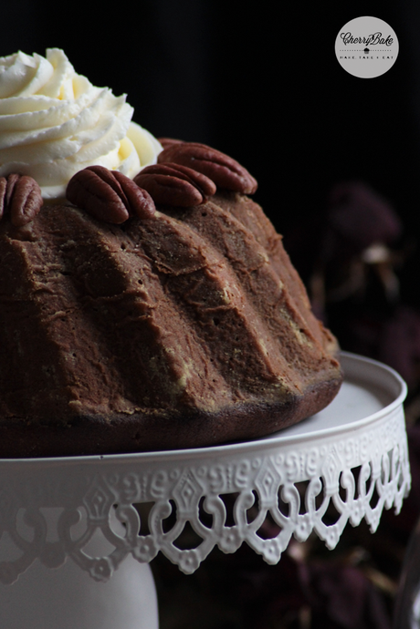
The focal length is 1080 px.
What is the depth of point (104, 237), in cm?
31.4
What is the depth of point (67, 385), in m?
0.304
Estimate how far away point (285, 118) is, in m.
0.508
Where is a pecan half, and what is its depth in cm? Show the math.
Location: (210, 165)
Edge pixels: (167, 147), (257, 185)
Size in the image = √((257 − 167)² + (185 − 147)²) = 98 px
True size ≈ 3.1 cm
Distance from the camera = focal length × true size ÷ size in the image = 1080 × 3.1 ÷ 98 = 34.2 cm
